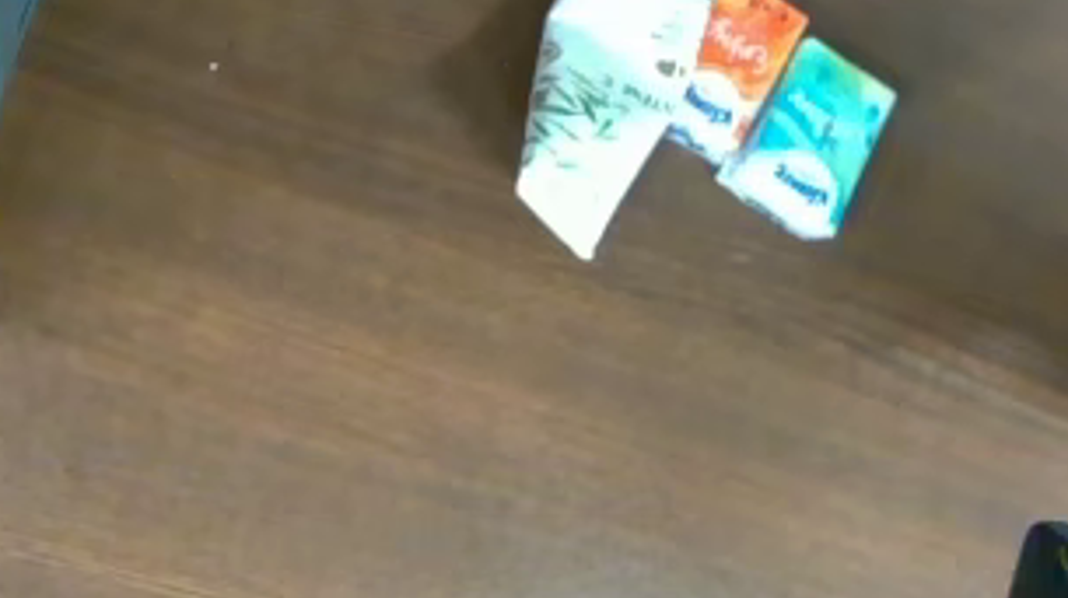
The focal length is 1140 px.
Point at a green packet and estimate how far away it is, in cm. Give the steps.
Position in the image: (796, 169)
Opposite edges: (770, 215), (861, 70)
Apparent size = sqrt((861 - 770)**2 + (215 - 70)**2) = 171 px
Actual size ~ 7.7 cm
Depth = focal length * actual size / apparent size = 1140 * 7.7 / 171 = 51.3 cm
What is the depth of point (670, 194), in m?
0.51
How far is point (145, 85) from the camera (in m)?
0.46
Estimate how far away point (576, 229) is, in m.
0.47
